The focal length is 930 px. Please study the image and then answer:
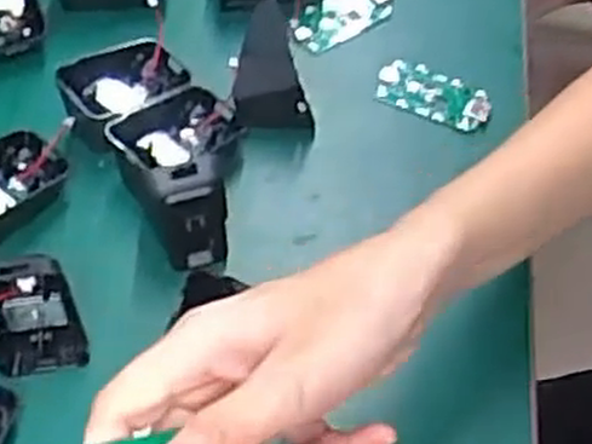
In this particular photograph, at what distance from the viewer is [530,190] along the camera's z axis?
0.363 meters

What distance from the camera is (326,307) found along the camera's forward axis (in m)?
0.305

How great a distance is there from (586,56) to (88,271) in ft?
3.785

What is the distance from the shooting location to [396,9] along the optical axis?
56.5 cm

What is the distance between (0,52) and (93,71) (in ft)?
0.205

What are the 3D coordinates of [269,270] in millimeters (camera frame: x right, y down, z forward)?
(-14, 25, 473)

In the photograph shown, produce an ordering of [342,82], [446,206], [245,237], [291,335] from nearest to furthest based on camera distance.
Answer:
[291,335], [446,206], [245,237], [342,82]

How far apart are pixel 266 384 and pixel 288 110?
0.811ft

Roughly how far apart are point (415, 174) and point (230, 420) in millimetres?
254

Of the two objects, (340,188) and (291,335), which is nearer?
(291,335)

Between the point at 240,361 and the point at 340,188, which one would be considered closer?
the point at 240,361

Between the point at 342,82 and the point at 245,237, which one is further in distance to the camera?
the point at 342,82

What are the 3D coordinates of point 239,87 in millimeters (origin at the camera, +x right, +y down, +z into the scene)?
(-31, -73, 501)

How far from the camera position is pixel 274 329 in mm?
303

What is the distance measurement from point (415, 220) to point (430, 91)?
21.0 cm

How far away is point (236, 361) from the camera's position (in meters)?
0.304

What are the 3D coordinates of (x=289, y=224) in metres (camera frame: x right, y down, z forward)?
(-0.003, 0.001, 0.489)

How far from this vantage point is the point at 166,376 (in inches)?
11.95

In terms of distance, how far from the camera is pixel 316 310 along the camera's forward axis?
1.001 ft

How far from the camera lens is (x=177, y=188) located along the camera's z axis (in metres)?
0.428

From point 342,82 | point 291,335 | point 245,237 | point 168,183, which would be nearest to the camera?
point 291,335

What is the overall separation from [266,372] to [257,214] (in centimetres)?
20.3

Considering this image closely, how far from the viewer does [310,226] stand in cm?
49.0
